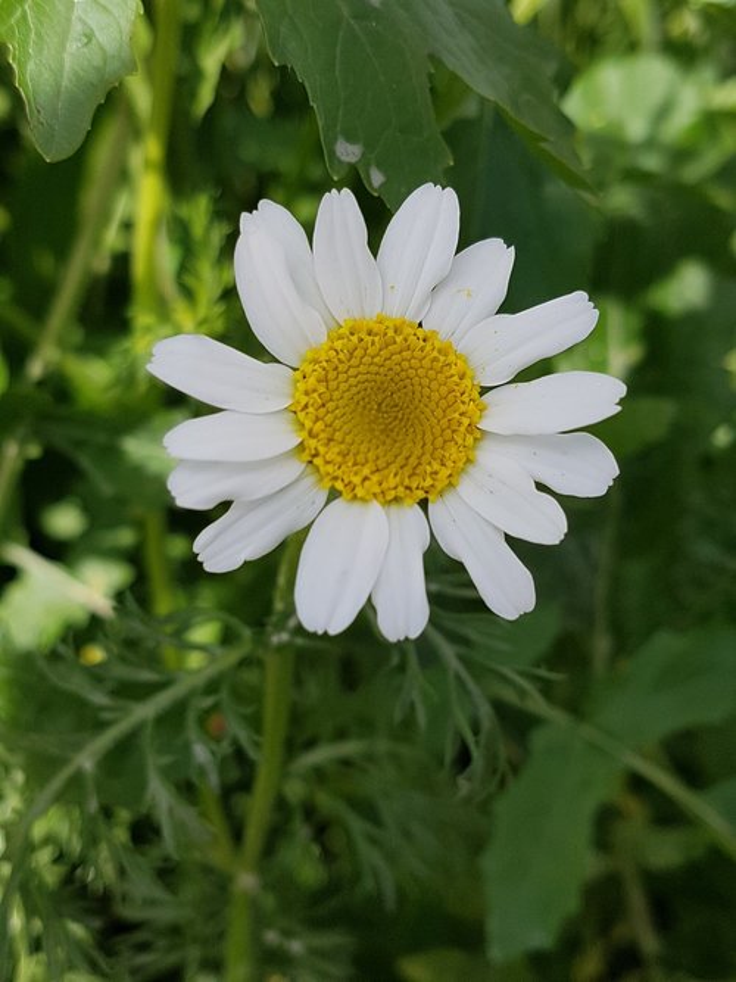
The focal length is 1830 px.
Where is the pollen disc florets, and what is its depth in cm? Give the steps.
Position in the image: (386, 411)
Endpoints: (323, 343), (455, 482)
Apparent size = sqrt((455 - 323)^2 + (482 - 343)^2) = 192 px
Actual size ≈ 1.5 cm
Depth = focal length * actual size / apparent size = 1830 * 1.5 / 192 = 14.3 cm
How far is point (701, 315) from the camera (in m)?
0.23
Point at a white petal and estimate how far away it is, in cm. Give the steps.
Position in the image: (278, 283)
Endpoints: (261, 202), (298, 364)
Apparent size = sqrt((298 - 261)^2 + (364 - 202)^2) = 166 px
Actual size ≈ 1.3 cm
Depth = focal length * actual size / apparent size = 1830 * 1.3 / 166 = 14.3 cm
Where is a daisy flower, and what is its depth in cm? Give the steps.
Position in the image: (383, 414)
Endpoints: (167, 339), (599, 493)
Apparent size = sqrt((599 - 167)^2 + (493 - 339)^2) = 459 px
Actual size ≈ 3.7 cm
Depth = focal length * actual size / apparent size = 1830 * 3.7 / 459 = 14.8 cm
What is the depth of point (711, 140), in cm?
24.6
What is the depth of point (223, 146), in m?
0.23
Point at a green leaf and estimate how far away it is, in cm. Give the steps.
Position in the image: (542, 841)
Endpoints: (507, 959), (574, 732)
Apparent size = sqrt((574 - 507)^2 + (959 - 732)^2) = 237 px
Actual size ≈ 2.5 cm
Depth = focal length * actual size / apparent size = 1830 * 2.5 / 237 = 19.3 cm
